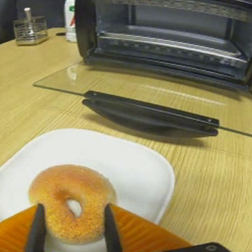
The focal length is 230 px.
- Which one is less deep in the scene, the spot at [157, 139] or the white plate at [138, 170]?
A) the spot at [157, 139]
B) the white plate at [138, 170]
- B
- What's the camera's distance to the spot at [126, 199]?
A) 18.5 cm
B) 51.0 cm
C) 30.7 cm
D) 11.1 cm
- A
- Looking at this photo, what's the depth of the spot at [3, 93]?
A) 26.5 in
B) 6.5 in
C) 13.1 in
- C
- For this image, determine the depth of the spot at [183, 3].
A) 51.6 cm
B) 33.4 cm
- B
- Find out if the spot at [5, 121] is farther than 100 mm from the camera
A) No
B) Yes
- B
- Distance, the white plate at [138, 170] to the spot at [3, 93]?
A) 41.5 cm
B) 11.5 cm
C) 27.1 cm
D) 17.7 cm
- C
